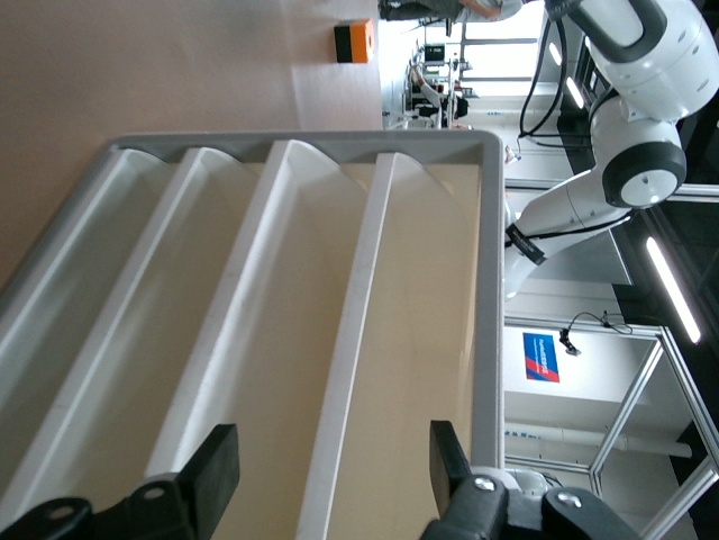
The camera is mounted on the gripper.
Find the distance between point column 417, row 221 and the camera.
26.2 centimeters.

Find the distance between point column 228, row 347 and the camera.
21.6 centimeters.

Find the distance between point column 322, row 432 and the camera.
18.6 centimeters.

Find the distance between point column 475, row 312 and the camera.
20.4 centimeters.

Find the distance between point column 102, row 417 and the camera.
22.3 centimeters.

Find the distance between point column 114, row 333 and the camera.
23.6 centimeters.

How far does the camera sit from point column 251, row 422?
21.8 centimeters.

